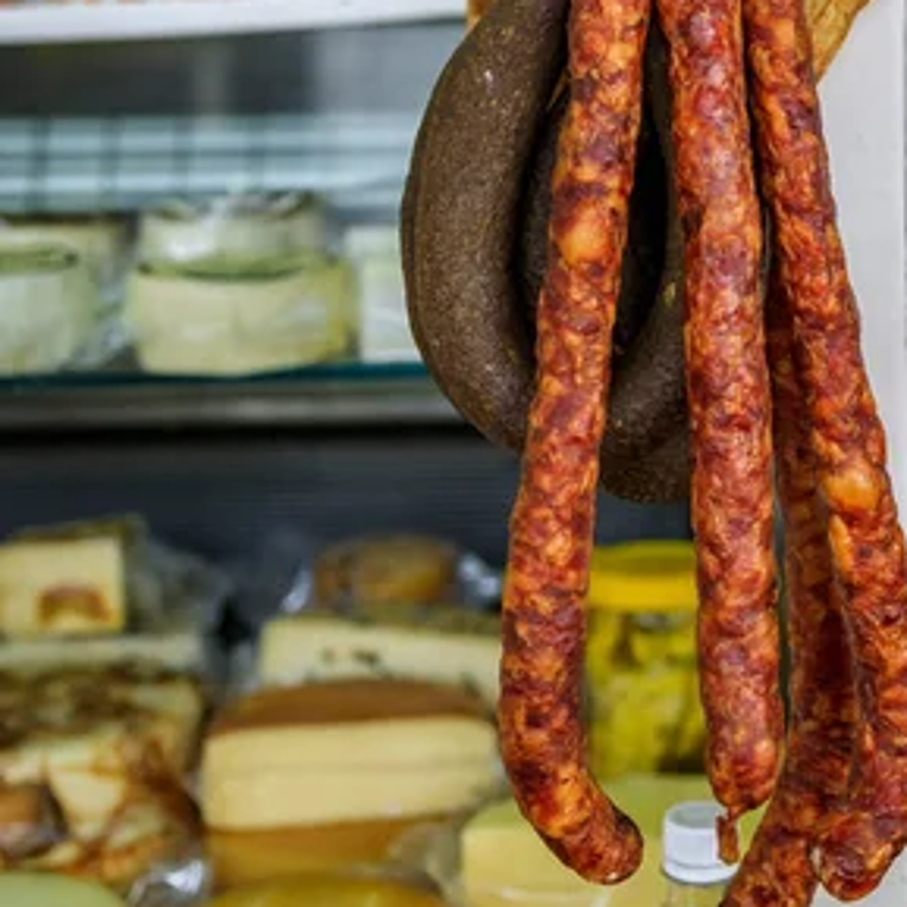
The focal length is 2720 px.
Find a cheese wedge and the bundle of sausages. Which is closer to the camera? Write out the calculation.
Cheese wedge: at (346, 754), depth ≈ 139.0 cm
Bundle of sausages: at (729, 218), depth ≈ 84.2 cm
Depths: 84.2 < 139.0
Closer to the camera: bundle of sausages
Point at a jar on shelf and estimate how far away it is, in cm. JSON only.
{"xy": [644, 660], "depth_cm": 140.3}
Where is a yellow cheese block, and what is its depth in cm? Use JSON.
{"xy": [575, 905], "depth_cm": 128.3}
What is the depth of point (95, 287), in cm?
153.1
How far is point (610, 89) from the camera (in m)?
0.84
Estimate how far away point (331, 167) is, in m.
1.66
